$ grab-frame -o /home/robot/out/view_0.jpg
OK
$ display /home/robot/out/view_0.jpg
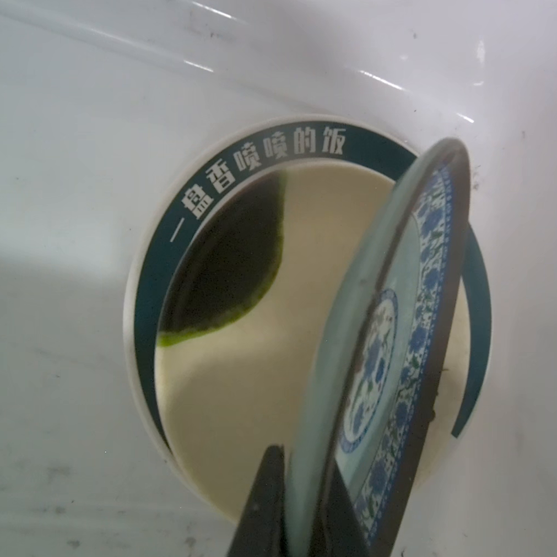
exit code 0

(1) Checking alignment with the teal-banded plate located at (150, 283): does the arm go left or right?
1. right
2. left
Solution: 2
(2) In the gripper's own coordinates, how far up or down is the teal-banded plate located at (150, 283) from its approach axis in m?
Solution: Up by 0.009 m.
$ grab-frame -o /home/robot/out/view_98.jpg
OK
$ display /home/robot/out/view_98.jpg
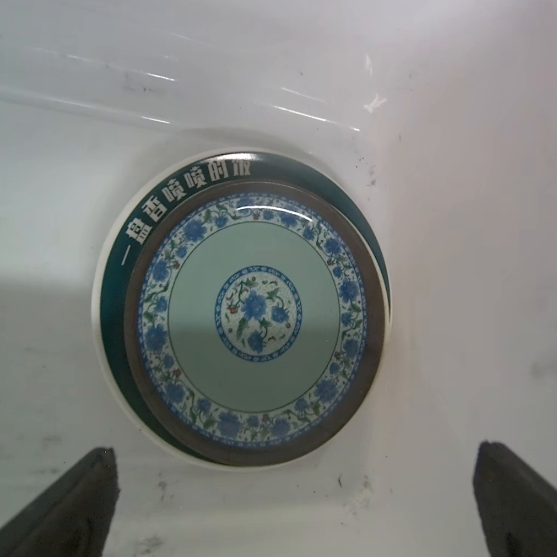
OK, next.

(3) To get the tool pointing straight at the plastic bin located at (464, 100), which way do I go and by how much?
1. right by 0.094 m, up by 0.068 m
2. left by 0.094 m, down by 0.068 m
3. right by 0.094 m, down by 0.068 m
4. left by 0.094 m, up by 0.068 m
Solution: 1
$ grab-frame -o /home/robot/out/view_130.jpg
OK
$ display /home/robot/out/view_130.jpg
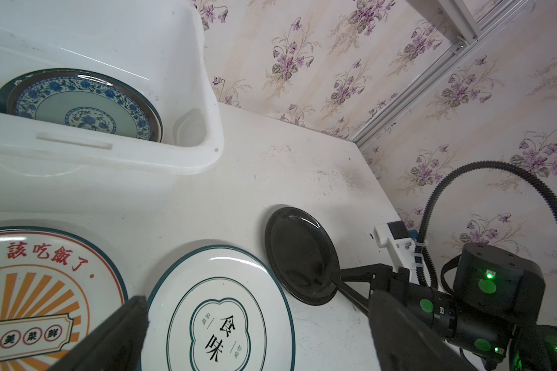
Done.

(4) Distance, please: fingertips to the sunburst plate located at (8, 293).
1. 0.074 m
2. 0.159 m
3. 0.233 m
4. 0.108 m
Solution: 3
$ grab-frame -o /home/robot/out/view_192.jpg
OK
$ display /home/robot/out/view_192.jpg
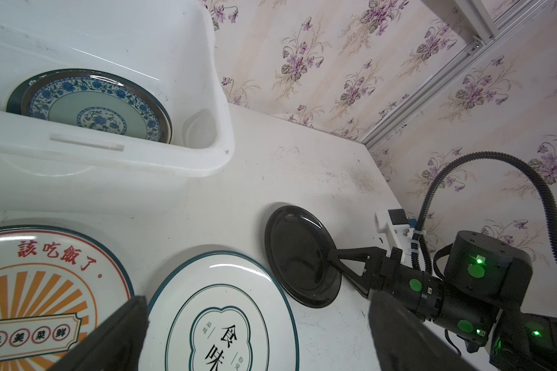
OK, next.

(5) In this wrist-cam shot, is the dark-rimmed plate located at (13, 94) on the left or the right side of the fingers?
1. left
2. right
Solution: 1
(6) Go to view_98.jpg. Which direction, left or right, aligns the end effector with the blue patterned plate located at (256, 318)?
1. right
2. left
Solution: 2
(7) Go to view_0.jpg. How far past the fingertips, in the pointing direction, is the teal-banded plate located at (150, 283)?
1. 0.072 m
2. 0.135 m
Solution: 1
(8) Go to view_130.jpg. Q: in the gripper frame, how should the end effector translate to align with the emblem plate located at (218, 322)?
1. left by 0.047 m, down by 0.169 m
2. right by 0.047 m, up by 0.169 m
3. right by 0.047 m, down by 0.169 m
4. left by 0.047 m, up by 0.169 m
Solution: 1
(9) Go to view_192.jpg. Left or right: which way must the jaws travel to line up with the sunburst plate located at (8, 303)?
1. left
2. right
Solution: 1
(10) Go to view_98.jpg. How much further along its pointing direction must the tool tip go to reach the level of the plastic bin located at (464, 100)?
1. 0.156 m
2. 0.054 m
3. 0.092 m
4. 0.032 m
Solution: 1
